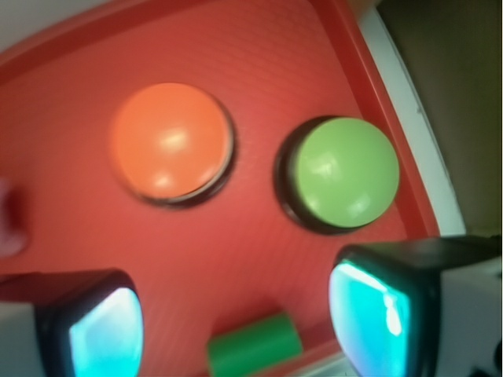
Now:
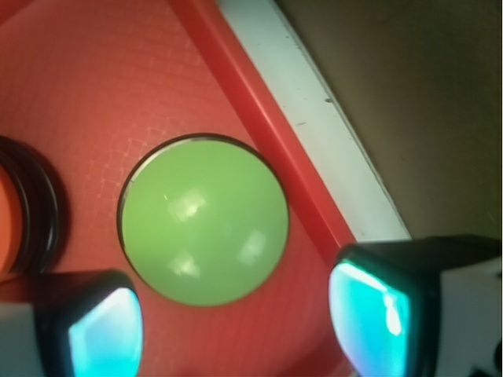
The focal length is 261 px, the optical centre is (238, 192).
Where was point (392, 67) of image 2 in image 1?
[472, 96]
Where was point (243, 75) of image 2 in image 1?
[373, 84]
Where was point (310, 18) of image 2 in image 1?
[417, 53]
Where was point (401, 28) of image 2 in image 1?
[482, 73]
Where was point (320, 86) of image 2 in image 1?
[414, 100]
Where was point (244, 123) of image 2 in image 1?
[363, 117]
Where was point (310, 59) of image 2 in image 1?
[410, 80]
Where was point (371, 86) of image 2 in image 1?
[454, 106]
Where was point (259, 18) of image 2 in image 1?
[379, 46]
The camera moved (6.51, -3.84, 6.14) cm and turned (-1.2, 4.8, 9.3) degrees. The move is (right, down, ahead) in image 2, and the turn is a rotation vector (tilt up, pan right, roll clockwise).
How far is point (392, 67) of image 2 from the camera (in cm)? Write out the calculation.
In image 1: (472, 96)
Lens distortion: too large to triangulate
Estimated depth ≈ 11.2 cm
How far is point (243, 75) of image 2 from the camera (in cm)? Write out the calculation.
In image 1: (373, 84)
Lens distortion: small
With the camera's turn undone = (373, 84) rotated by (1.2, -4.8, -9.3) degrees = (329, 63)
Disparity in x = 329 - 243 = 86 px
Pixels from centre = 329 - 238 = 91 px
Depth = (focal length * move right - pixels from centre * move ahead) / disparity = (261 * 6.51 - 91 * 6.14) / 86 = (1699.11 - 558.74) / 86 = 1140.37 / 86 = 13.3 cm
